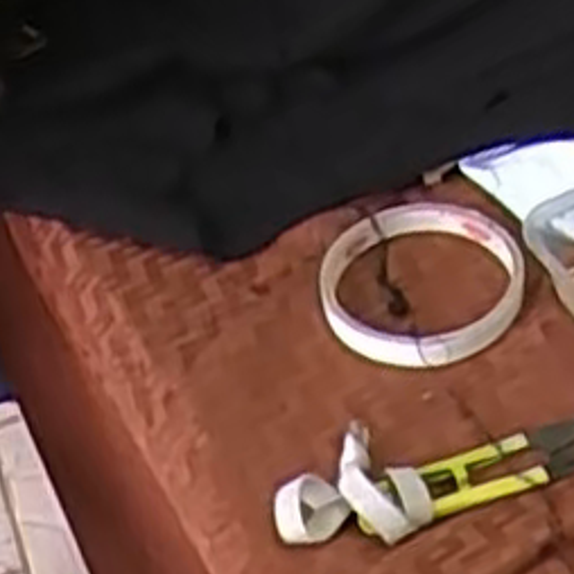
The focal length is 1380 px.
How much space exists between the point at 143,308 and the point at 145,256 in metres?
0.028

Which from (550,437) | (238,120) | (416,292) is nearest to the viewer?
(550,437)

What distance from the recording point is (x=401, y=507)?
0.495 meters

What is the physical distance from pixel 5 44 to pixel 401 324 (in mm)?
295

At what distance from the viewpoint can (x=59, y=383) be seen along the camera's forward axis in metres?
0.846

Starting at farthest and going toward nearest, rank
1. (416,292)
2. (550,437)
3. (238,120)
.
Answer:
(238,120)
(416,292)
(550,437)

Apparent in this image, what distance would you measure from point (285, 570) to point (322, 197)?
0.610ft

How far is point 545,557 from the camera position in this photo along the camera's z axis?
1.581 ft

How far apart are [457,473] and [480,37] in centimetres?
24.4

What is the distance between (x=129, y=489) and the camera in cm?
88.4

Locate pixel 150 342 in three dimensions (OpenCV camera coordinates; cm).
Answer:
(-5.7, 2.3, 58.6)

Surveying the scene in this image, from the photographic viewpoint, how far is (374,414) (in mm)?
540

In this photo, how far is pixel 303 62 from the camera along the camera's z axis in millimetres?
678

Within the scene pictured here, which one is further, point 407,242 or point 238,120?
point 238,120

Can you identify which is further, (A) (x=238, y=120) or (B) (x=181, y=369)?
(A) (x=238, y=120)

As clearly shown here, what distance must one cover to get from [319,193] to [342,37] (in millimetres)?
99

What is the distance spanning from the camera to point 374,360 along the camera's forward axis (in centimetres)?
55.8

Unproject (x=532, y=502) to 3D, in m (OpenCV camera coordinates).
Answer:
(0.088, 0.077, 0.498)

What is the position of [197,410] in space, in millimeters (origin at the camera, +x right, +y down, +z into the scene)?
(-34, 48, 549)

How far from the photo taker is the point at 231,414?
0.545 meters

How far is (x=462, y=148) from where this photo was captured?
628 millimetres

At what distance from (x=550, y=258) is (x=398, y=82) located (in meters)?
0.147
